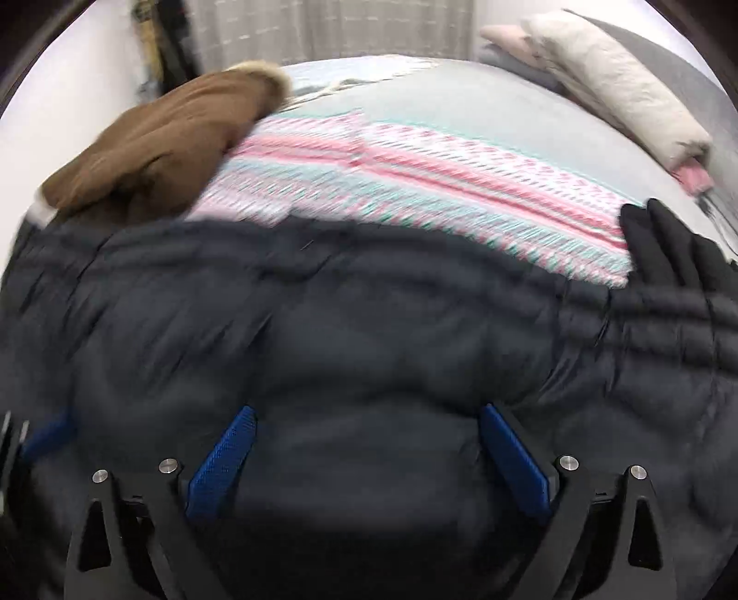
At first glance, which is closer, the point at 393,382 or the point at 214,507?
the point at 214,507

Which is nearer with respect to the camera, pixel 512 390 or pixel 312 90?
pixel 512 390

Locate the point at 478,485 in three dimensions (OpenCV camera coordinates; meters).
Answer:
(0.042, 0.060, 0.091)

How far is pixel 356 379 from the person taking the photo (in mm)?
113

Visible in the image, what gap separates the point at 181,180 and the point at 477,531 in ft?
1.28

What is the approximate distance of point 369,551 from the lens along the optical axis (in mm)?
77

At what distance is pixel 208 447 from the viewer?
7.3 cm

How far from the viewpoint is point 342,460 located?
9.6 cm

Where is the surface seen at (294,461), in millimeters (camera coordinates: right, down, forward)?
(-27, 50, 95)

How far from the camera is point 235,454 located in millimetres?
85

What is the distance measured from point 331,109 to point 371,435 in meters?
0.57

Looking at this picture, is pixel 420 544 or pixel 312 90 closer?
pixel 420 544

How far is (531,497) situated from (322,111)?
604 millimetres

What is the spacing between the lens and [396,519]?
8.3cm

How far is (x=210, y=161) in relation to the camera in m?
0.26

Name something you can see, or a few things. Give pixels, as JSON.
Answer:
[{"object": "pink-patterned sheet", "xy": [415, 175]}, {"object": "bed", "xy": [477, 111]}]

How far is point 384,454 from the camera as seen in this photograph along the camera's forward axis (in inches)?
3.86

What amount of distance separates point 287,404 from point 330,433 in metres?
0.02
